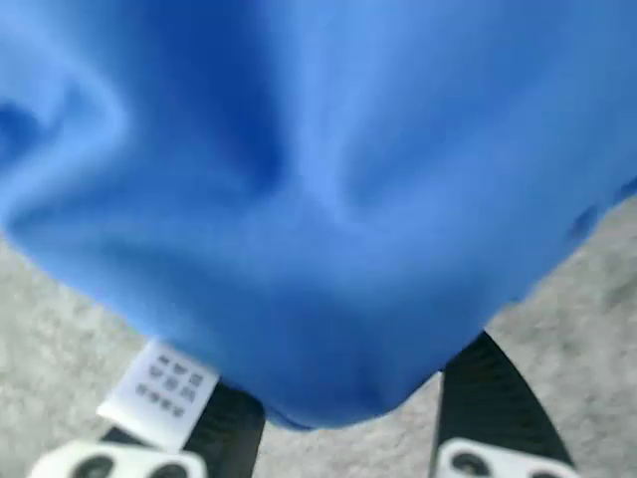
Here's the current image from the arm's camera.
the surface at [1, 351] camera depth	14.6 centimeters
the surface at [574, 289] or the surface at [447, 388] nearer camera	The surface at [447, 388]
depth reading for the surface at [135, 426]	7.8 centimeters
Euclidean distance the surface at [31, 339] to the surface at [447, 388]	12.9 centimeters
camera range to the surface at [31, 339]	14.3 centimeters
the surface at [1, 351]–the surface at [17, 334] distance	1.1 centimeters
